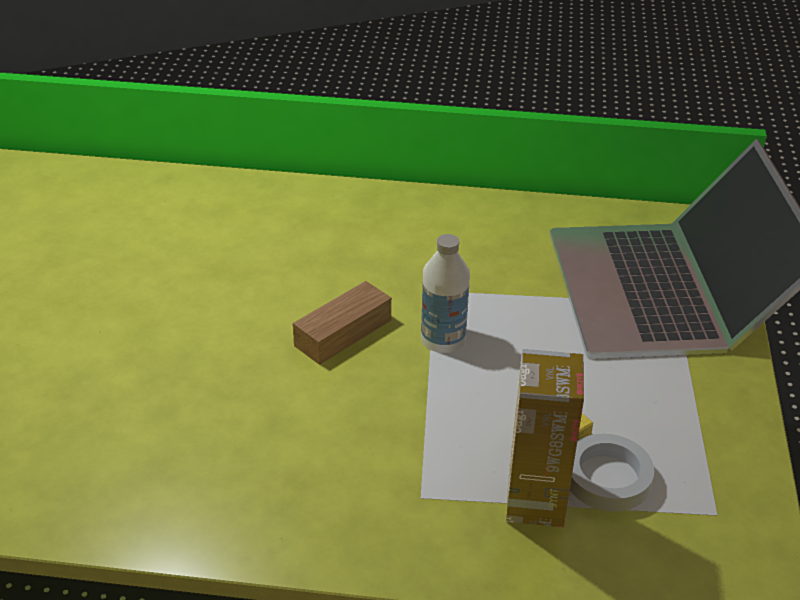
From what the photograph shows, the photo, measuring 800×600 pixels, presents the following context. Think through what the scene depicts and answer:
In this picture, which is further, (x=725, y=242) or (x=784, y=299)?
(x=725, y=242)

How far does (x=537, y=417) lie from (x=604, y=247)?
595 millimetres

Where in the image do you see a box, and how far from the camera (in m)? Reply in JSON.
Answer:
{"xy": [545, 436], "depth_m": 1.292}

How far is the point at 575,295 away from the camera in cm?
171.1

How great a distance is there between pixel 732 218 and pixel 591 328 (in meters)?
0.291

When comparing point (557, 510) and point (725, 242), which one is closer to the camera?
point (557, 510)

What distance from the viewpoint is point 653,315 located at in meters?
1.677

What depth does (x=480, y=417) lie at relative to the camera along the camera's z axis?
1.527 meters

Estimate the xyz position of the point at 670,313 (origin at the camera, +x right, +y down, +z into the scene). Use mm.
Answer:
(394, 20, 1681)

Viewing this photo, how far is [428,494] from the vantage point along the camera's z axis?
142.2cm

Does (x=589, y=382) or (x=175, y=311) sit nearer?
(x=589, y=382)

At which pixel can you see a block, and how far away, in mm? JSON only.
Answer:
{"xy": [342, 322], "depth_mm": 1609}

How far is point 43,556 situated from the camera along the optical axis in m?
1.342

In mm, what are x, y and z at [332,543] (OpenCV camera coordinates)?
(-80, 287, 1362)

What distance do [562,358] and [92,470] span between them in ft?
1.986

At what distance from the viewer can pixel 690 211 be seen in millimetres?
1831

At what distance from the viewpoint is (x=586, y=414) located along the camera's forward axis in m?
1.534

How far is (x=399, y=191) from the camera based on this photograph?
6.367 feet

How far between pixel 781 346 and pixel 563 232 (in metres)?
1.110
